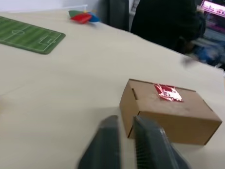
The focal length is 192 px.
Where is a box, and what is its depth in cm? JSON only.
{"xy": [171, 114], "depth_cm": 26.6}
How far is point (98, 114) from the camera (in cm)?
30.3
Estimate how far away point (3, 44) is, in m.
0.41
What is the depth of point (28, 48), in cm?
42.1
